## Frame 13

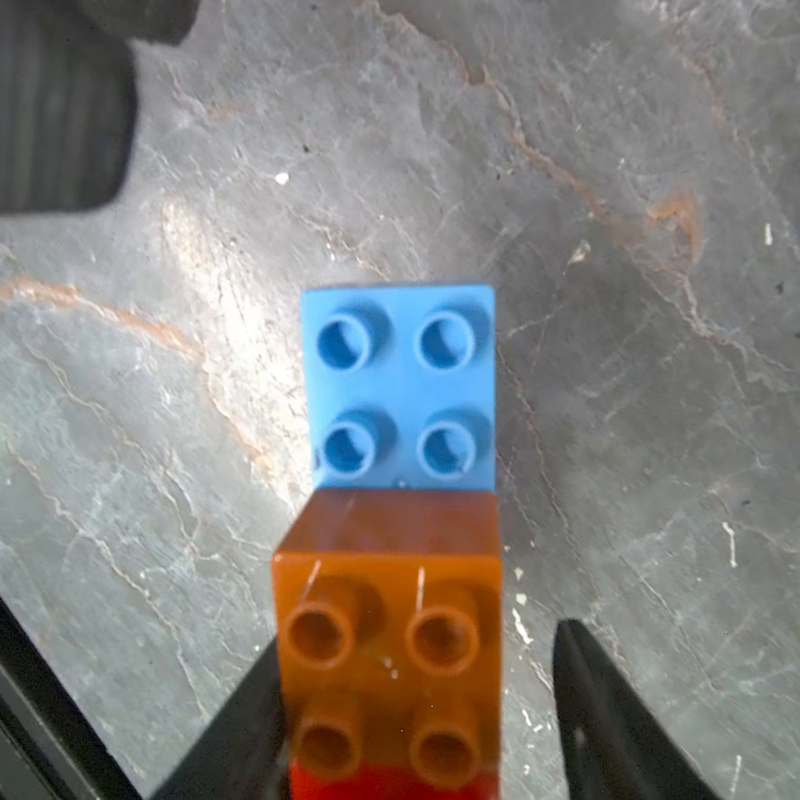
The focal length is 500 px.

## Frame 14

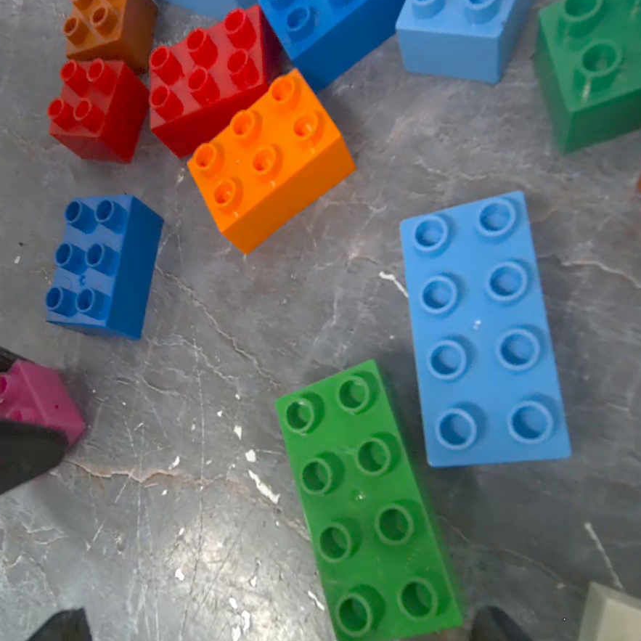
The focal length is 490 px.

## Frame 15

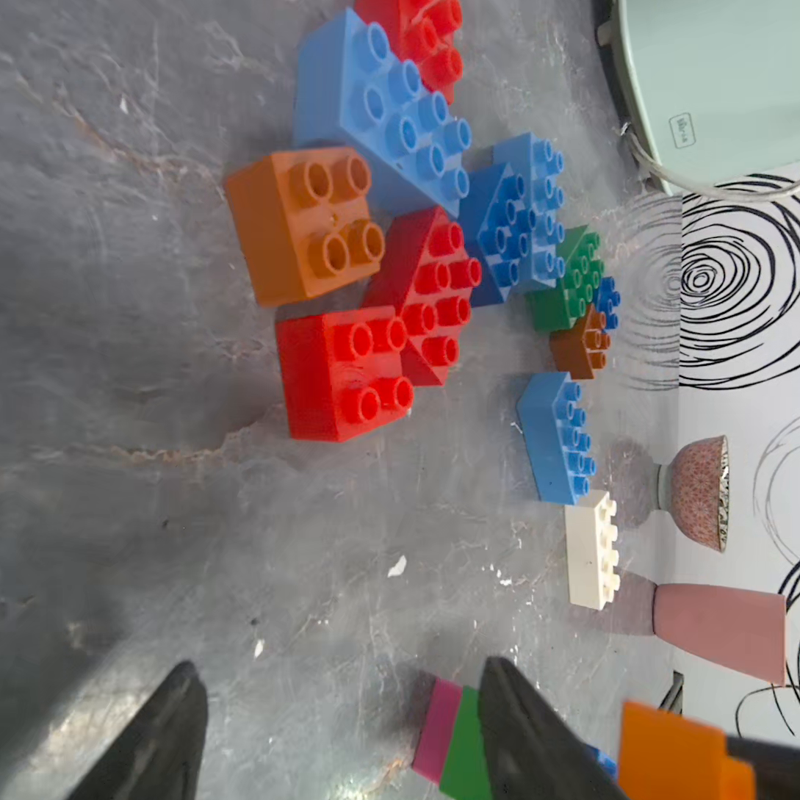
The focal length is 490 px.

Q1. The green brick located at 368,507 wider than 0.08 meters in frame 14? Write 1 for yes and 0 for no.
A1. 0

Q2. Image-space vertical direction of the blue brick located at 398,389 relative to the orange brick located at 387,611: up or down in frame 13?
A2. Up

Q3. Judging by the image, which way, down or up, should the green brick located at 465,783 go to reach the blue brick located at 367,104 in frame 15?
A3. Up

